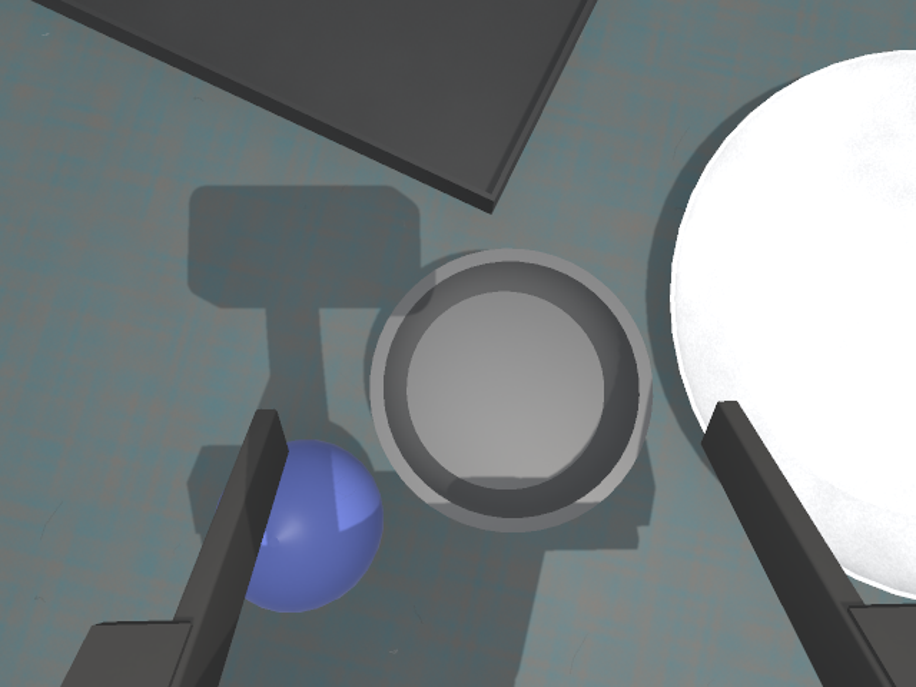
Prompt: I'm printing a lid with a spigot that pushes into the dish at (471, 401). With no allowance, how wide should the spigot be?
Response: 0.07 meters

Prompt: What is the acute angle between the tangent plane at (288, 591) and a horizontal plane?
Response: 36 degrees

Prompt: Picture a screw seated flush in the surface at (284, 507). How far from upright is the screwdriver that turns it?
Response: 23 degrees

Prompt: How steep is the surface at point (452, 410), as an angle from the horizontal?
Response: 0 degrees

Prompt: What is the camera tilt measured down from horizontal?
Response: 83 degrees

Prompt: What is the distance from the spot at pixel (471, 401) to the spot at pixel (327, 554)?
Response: 0.06 meters

